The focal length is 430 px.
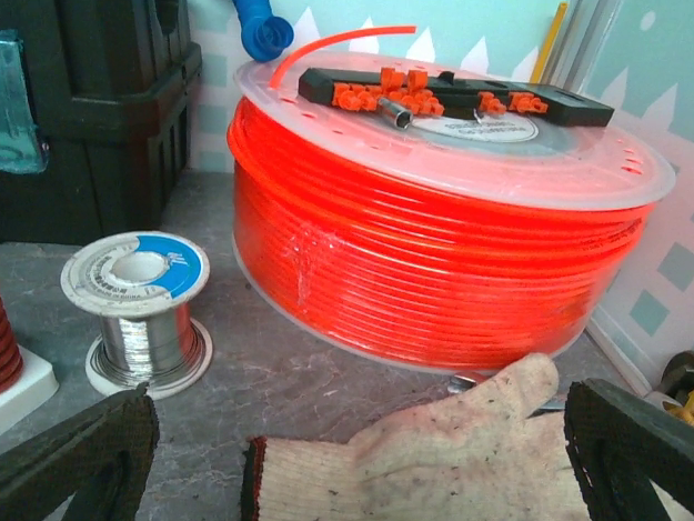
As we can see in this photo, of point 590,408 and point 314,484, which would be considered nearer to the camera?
point 590,408

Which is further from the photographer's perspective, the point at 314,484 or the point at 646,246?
the point at 646,246

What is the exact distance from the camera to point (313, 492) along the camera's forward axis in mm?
182

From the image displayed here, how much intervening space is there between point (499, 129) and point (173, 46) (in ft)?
0.81

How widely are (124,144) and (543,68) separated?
0.42 m

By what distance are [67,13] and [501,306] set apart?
27.4 cm

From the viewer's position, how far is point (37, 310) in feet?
0.83

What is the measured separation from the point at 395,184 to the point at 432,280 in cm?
5.7

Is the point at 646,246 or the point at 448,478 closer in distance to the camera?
the point at 448,478

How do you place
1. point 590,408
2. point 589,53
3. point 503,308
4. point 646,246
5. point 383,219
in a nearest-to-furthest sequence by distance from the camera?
point 590,408
point 383,219
point 503,308
point 646,246
point 589,53

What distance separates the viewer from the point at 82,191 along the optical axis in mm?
275

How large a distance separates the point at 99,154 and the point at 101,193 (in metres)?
0.03

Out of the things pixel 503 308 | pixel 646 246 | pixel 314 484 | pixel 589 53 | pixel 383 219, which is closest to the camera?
pixel 314 484

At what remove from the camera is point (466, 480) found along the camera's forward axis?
0.20 metres

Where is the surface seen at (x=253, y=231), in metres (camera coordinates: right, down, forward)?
(-0.061, -0.019, 0.281)

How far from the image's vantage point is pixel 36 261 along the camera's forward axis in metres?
0.29

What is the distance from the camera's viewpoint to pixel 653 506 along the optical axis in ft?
0.25

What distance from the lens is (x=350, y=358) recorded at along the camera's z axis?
0.867 feet

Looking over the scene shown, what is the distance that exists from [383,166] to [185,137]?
11.12 inches

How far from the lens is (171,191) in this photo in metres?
0.38

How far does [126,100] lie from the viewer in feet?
0.81

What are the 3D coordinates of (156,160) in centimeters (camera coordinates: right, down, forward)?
(-13.5, -7.1, 30.2)

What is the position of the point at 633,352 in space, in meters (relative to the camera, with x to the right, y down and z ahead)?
(0.239, 0.077, 0.358)
